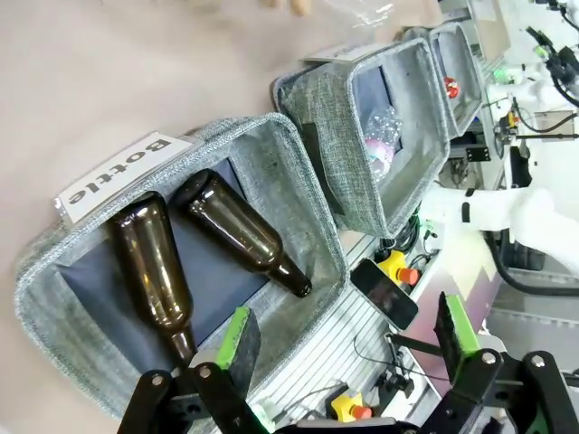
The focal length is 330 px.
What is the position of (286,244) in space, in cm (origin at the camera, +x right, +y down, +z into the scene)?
(-0.4, 2.7, 39.6)

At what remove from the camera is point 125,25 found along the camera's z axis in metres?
0.255

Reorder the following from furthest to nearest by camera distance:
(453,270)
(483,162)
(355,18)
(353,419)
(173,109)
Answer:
(483,162)
(453,270)
(353,419)
(355,18)
(173,109)

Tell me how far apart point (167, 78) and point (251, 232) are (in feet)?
0.592

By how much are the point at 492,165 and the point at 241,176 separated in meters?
1.932

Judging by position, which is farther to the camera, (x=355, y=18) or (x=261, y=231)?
(x=355, y=18)

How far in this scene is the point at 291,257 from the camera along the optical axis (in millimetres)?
400

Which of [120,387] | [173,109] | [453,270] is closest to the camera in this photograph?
[120,387]

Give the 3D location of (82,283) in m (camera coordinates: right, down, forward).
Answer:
(-0.184, 0.055, 0.248)

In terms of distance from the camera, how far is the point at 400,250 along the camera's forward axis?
82.3cm

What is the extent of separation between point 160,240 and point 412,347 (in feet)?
1.956

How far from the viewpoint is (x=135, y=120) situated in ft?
0.915

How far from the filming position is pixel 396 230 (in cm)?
41.8

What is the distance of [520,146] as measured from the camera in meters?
1.857

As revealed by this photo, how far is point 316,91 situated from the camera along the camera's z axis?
33.9 centimetres

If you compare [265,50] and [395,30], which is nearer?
[265,50]

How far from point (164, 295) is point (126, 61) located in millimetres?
224

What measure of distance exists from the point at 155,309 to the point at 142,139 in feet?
0.513

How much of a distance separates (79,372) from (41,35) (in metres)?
0.290

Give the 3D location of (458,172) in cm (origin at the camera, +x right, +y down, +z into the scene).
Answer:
(107.9, -31.7, 189.5)

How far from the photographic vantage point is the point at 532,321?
191.4cm

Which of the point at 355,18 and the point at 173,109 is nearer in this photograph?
the point at 173,109

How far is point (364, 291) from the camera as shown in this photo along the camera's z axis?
617 millimetres
